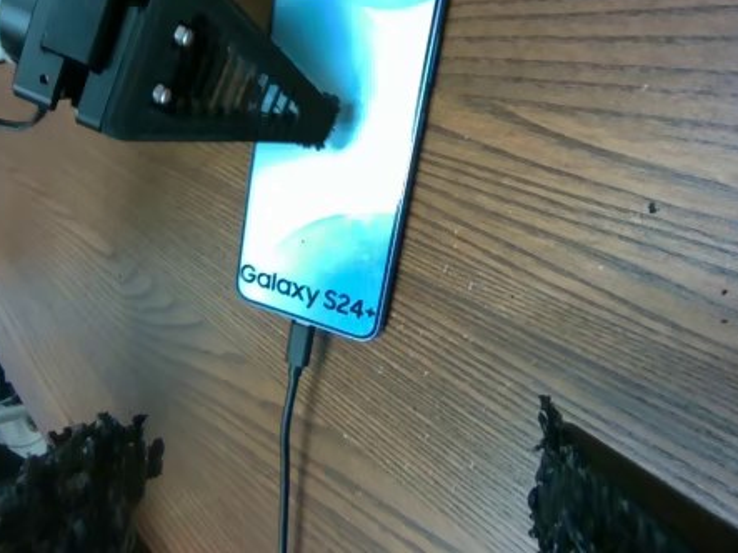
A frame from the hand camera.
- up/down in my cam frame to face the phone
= up
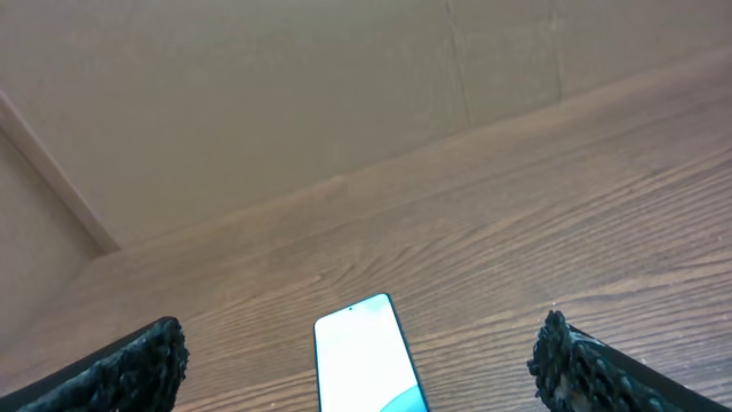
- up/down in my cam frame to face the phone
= down
